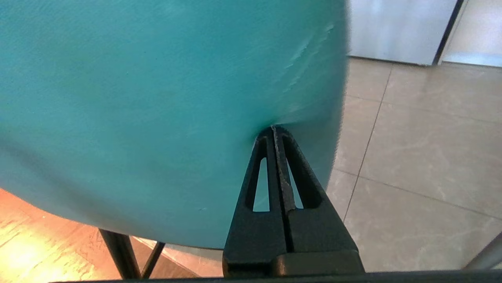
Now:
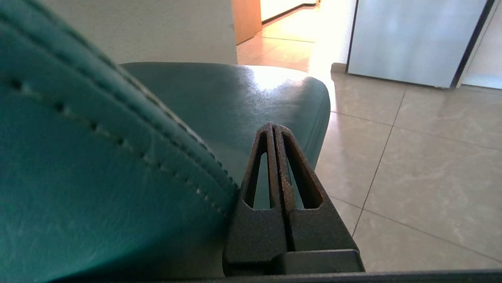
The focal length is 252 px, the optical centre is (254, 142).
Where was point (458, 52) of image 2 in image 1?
[439, 30]
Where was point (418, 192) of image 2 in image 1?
[406, 159]
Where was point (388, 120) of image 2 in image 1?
[376, 97]
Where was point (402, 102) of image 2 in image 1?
[389, 80]
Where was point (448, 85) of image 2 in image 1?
[430, 63]
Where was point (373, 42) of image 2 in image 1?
[361, 23]
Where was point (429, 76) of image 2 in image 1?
[413, 54]
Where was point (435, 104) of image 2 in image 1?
[419, 81]
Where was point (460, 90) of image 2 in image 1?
[441, 67]
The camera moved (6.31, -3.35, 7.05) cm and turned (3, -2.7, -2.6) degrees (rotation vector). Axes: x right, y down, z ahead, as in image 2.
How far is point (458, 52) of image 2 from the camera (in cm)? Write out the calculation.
In image 1: (439, 30)
Lens distortion: small
With the camera's turn undone = (439, 30) rotated by (-3, 2.7, 2.6) degrees = (458, 50)
Disparity in y = 50 - 52 = -2 px, too small to triangulate
Depth ≈ 138.5 cm
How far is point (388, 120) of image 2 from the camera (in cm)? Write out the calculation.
In image 1: (376, 97)
Lens distortion: small
With the camera's turn undone = (376, 97) rotated by (-3, 2.7, 2.6) degrees = (392, 115)
Disparity in y = 115 - 120 = -5 px, too small to triangulate
Depth ≈ 133.1 cm
